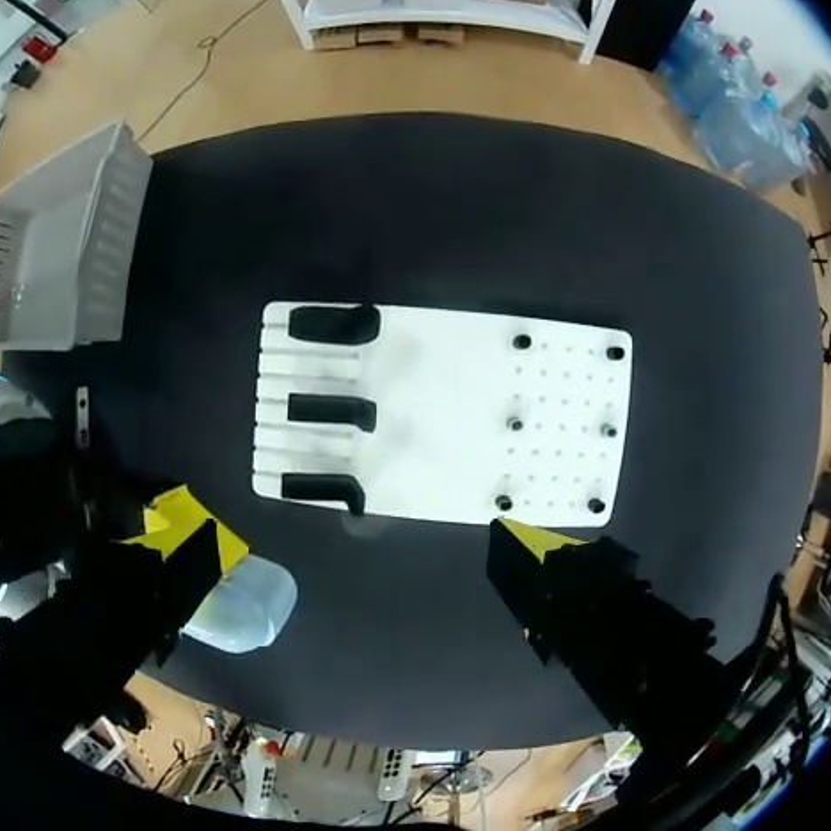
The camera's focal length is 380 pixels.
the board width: 0.157 m
